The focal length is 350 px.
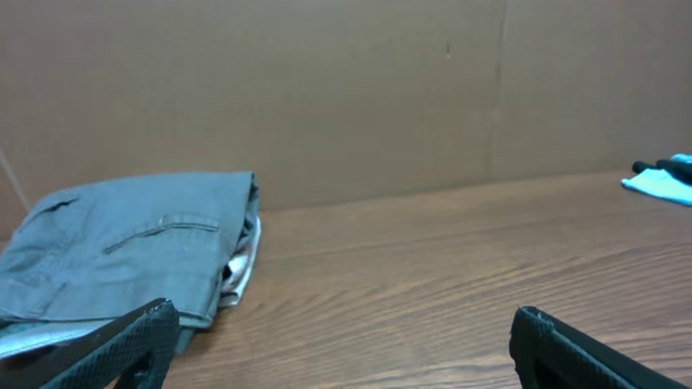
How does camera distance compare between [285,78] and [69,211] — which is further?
[285,78]

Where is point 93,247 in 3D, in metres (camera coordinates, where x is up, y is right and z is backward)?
(-0.058, -0.281, -0.386)

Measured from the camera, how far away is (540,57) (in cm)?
61.5

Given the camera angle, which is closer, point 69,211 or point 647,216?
point 69,211

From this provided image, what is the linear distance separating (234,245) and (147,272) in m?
0.093

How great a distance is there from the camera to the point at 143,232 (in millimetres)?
380

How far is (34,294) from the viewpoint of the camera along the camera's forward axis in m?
0.317

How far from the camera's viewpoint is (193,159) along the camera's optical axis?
1.872 ft

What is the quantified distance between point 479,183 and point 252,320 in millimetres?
504

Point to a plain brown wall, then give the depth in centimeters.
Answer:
(323, 88), 56.4 centimeters

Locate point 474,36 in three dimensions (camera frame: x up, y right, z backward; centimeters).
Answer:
(26.4, 21.0, -57.8)

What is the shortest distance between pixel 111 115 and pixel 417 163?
0.503 m

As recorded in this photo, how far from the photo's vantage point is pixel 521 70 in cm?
61.8

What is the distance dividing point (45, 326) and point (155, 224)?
5.06 inches

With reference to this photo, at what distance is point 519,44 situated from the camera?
59.9 cm

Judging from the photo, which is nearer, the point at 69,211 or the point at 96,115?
the point at 69,211

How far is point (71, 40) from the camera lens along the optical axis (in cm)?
47.4

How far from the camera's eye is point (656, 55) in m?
0.655
